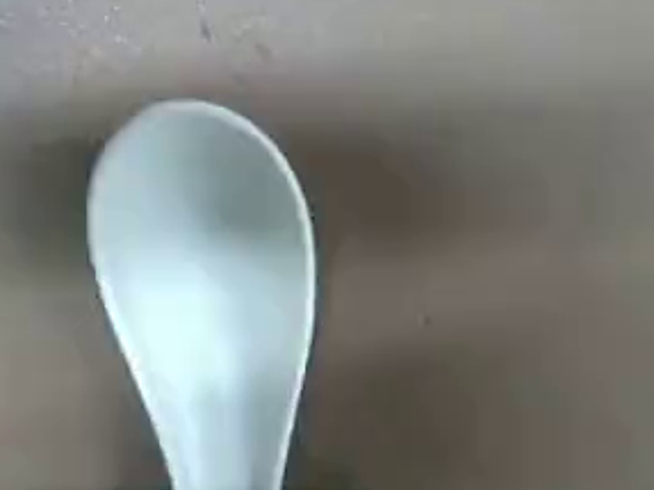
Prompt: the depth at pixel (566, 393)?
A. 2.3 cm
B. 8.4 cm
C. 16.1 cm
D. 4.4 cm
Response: C.

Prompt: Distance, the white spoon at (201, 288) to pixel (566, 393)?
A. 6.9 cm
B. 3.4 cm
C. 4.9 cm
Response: A.

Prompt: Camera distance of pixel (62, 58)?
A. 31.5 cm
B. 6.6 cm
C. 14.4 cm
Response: C.

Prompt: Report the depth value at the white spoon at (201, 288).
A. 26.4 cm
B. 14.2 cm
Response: B.

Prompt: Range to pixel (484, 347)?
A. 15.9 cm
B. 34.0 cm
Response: A.

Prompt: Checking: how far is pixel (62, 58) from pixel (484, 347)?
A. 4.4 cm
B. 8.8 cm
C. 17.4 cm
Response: B.

